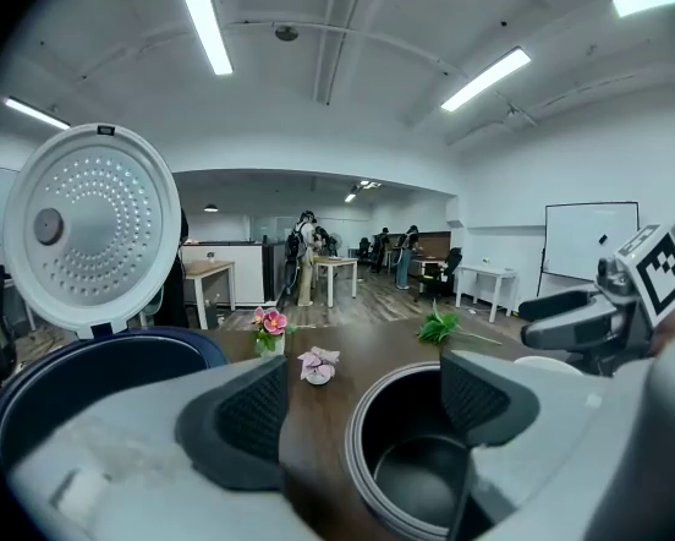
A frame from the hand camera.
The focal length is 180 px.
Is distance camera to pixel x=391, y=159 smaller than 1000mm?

No.

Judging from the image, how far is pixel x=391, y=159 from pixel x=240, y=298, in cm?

329.7cm.

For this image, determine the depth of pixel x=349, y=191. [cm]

538.5cm.

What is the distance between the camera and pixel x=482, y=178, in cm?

247.2cm.

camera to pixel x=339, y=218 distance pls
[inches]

216.4in.

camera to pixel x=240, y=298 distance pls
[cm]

271.8cm.

